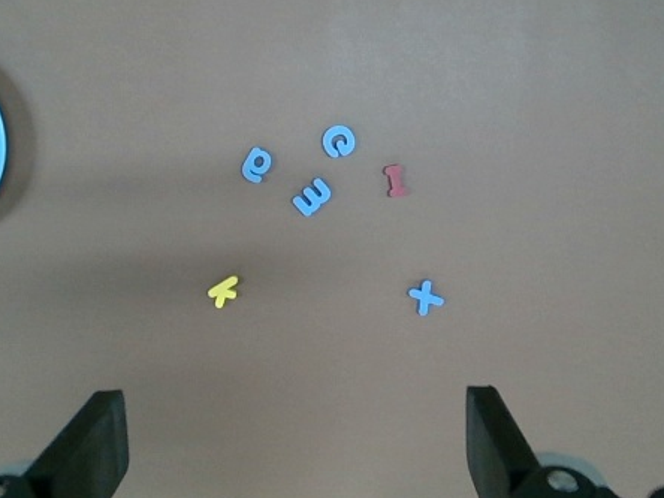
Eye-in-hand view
### Find the distance between the blue letter near (310, 199) and the camera.
around 58.4 cm

